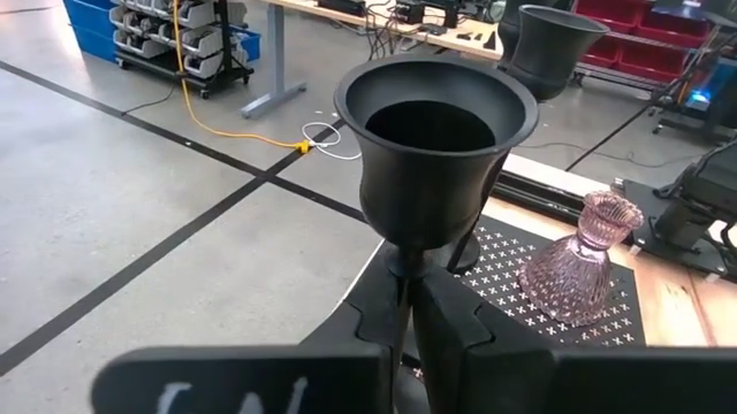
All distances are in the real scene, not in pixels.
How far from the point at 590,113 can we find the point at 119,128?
374.0cm

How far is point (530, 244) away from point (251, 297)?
50.18 inches

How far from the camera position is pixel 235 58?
9.158ft

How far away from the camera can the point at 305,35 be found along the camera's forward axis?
4.115 m

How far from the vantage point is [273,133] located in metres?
2.424

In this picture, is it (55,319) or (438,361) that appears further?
(55,319)

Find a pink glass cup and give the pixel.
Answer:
[582,267]

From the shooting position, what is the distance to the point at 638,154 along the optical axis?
2855mm

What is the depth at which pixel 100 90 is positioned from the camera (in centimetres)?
256.2

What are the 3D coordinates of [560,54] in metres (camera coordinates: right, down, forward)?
(0.075, -0.062, 0.146)

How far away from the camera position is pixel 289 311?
4.609 feet

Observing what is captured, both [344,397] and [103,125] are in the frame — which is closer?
[344,397]

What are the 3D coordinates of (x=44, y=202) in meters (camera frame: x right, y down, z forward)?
(-1.483, -0.033, 1.669)

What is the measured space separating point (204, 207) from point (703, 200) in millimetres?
1802

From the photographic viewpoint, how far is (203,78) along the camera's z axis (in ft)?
8.484

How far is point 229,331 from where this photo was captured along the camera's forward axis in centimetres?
130.4

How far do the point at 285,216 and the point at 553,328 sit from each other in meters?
1.640

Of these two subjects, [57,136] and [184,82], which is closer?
[57,136]
